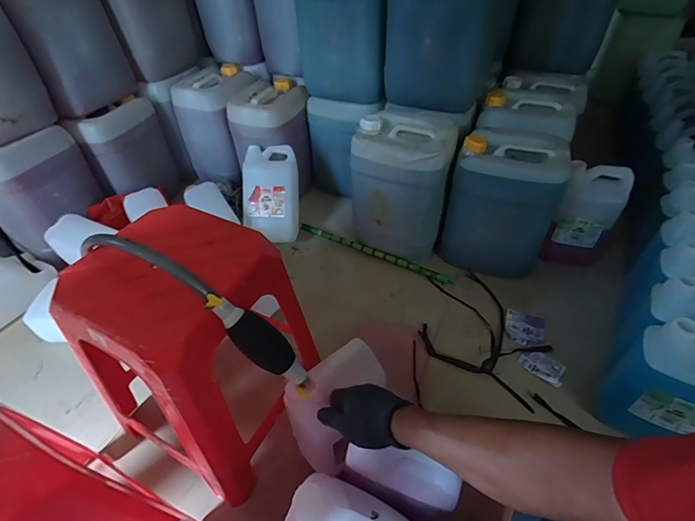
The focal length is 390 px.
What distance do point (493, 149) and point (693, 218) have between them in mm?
491

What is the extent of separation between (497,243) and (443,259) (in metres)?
0.174

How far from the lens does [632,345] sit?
3.139 ft

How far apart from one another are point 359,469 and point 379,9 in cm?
114.3

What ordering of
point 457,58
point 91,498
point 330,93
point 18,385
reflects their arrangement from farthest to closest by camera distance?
point 330,93, point 457,58, point 18,385, point 91,498

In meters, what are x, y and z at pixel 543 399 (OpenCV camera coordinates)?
(0.470, 0.334, 0.945)

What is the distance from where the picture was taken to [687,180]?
107.7 cm

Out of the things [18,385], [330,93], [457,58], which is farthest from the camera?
[330,93]

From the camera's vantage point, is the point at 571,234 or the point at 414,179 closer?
the point at 414,179

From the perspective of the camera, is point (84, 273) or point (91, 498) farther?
point (84, 273)

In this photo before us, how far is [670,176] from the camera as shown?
1.167 m

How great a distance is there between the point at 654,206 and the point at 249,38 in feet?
4.994

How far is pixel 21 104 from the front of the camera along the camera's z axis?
1.095 meters

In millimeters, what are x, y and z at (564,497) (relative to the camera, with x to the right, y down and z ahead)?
(217, 237, 393)

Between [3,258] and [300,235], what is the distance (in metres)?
0.910

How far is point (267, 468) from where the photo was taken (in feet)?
2.805

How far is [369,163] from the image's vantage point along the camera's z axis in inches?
42.03

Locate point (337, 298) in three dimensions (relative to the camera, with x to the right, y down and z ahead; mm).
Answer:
(-32, 118, 1215)

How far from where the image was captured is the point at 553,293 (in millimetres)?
1212

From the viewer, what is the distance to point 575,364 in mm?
1008

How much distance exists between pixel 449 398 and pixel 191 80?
137.5 cm

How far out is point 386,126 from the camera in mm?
1156

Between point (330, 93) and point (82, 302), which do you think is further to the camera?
point (330, 93)
